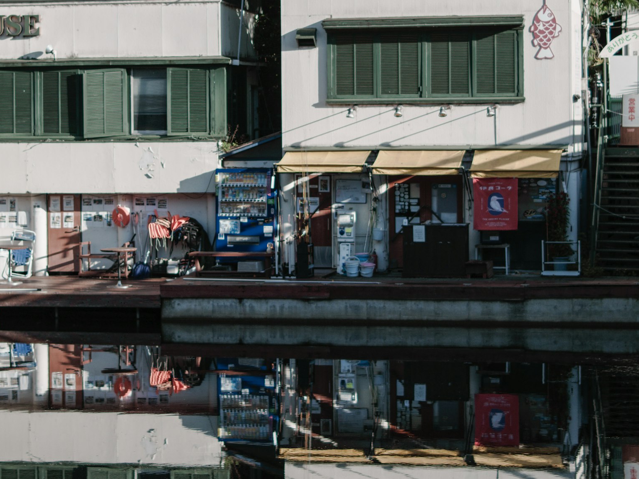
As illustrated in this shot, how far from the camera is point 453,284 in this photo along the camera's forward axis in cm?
2549

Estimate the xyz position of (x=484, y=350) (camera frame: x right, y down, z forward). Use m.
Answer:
(2.73, 1.83, 24.58)

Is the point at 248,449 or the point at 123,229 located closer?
the point at 248,449

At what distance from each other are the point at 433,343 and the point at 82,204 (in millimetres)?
8805

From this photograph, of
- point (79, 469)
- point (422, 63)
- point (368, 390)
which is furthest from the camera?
point (422, 63)

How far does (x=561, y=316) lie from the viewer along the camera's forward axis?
973 inches

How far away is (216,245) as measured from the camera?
2834cm

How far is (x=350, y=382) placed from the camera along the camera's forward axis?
72.7 feet

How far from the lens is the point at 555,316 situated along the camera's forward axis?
81.1 feet

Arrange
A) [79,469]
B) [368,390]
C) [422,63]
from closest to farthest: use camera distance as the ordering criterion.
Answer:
[79,469] → [368,390] → [422,63]

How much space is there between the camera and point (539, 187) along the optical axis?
27.2m

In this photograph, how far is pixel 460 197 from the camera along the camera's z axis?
91.1ft

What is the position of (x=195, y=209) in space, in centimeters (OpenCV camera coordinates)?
(-252, -61, 2970)

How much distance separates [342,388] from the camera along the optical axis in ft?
71.4

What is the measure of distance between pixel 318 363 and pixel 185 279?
4.18m

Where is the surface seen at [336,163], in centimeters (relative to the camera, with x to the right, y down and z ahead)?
(31, -144, 2747)

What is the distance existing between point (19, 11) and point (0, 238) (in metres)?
4.68

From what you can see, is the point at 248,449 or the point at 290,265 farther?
the point at 290,265

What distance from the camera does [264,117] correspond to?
33.6 meters

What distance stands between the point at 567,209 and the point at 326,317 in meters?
5.26

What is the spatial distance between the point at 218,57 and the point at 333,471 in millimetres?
14006

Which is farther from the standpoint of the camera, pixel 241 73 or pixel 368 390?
pixel 241 73

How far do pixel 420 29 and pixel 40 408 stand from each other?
11.1 metres
